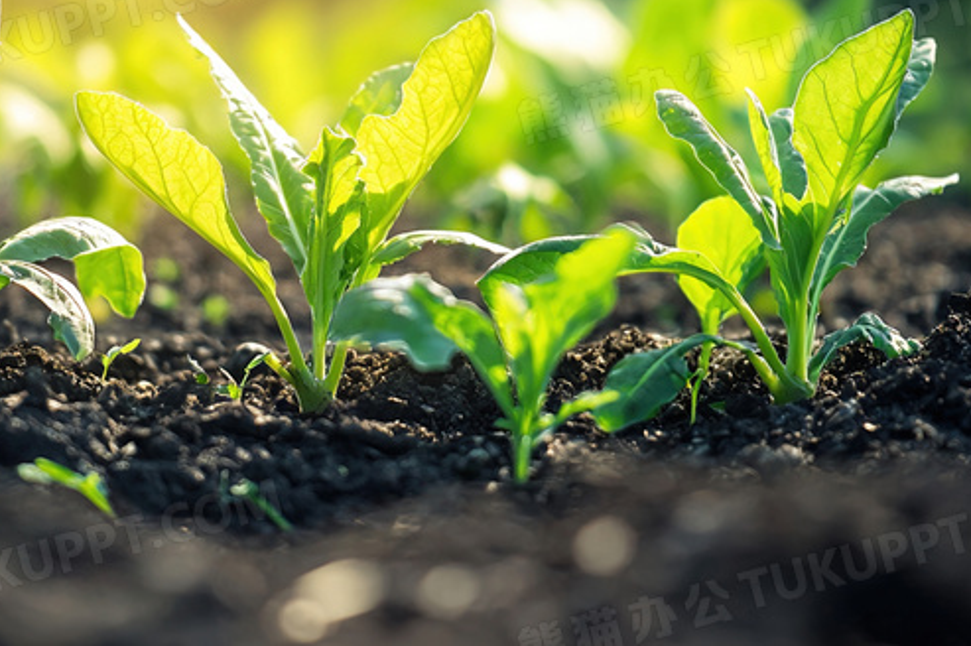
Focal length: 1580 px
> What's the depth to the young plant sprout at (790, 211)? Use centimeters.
45.2 centimeters
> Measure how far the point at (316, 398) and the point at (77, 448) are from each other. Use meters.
0.075 meters
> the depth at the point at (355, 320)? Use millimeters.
386 millimeters
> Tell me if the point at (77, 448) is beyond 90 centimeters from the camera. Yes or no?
no
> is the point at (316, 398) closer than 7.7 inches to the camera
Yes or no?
no
